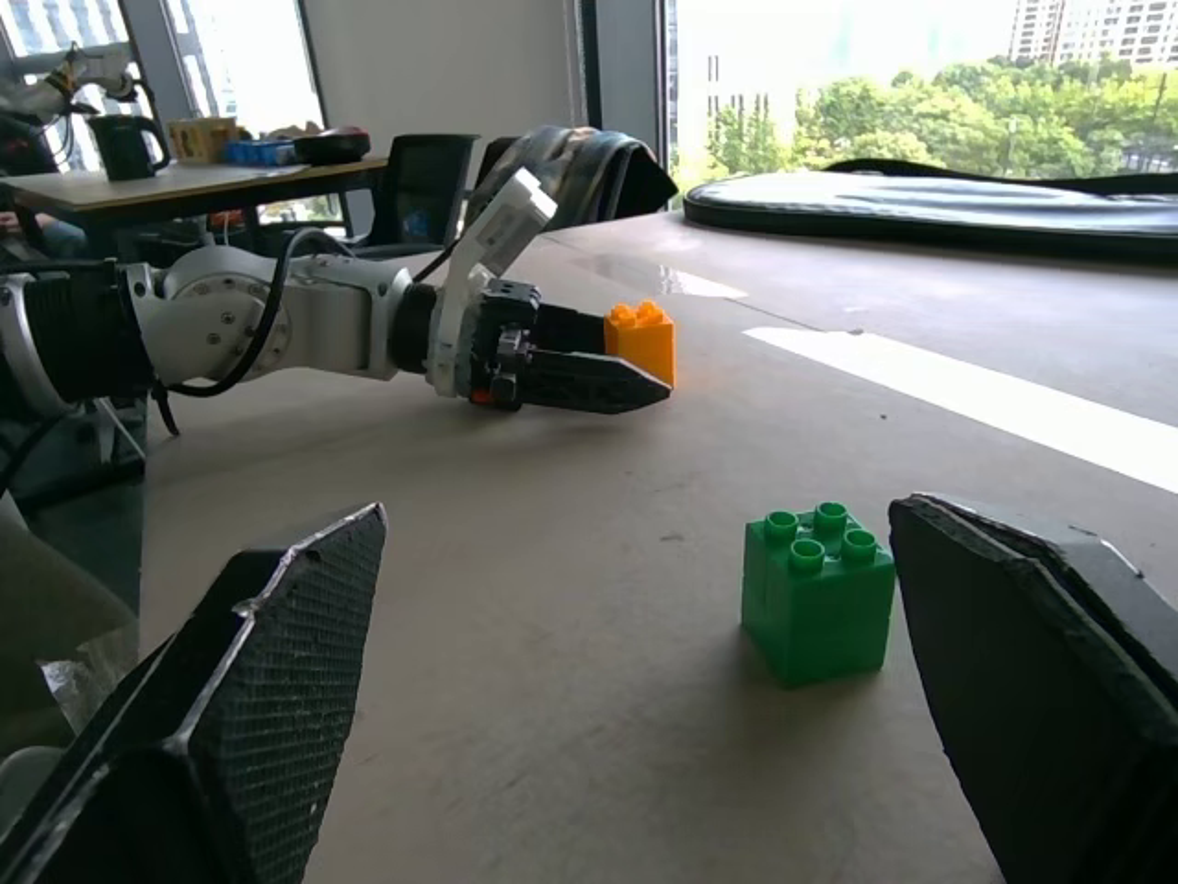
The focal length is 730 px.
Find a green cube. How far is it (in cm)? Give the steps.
Pixel: (819, 595)
Edges: (818, 505), (818, 682)
Size in pixels = 682 − 505 = 177 px
True size ≈ 5.0 cm
Depth = focal length × true size / size in pixels = 730 × 5.0 / 177 = 20.6 cm
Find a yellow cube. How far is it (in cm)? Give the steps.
Pixel: (641, 343)
Edges: (604, 344), (674, 344)
Size in pixels = 674 − 604 = 70 px
True size ≈ 3.6 cm
Depth = focal length × true size / size in pixels = 730 × 3.6 / 70 = 37.5 cm
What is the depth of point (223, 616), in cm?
6.7
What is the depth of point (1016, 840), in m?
0.072
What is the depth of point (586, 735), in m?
0.194
